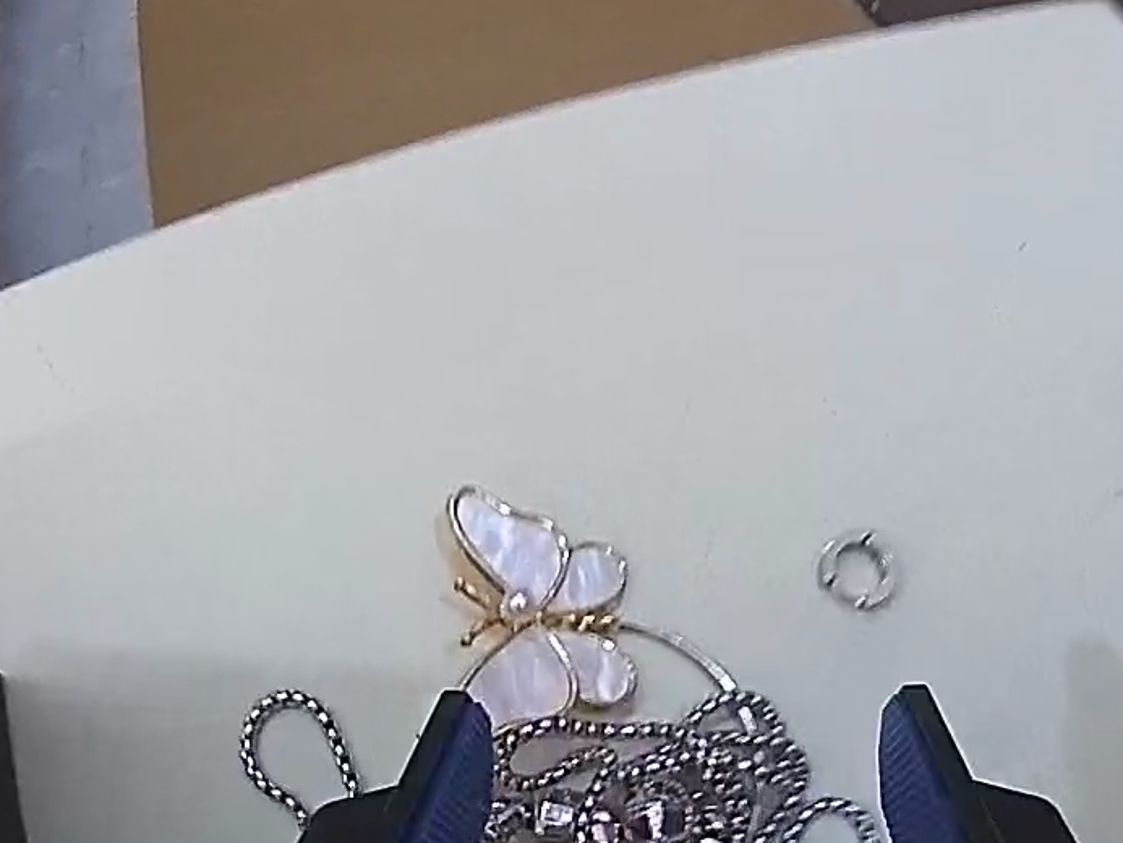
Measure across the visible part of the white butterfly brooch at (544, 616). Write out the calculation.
Real span ≈ 3.3 cm
Edge pixels: (535, 516), (553, 715)
Span in pixels = sqrt((553 - 535)^2 + (715 - 516)^2) = 200 px
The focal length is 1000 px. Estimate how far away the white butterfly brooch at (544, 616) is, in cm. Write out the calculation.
Distance from the camera = focal length * real span / span in pixels = 1000 * 3.3 / 200 = 16.5 cm
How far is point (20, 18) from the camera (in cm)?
82.0
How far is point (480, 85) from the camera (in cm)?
82.3
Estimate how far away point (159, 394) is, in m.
0.166
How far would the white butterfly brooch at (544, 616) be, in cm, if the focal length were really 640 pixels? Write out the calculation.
Distance from the camera = focal length * real span / span in pixels = 640 * 3.3 / 200 = 10.6 cm
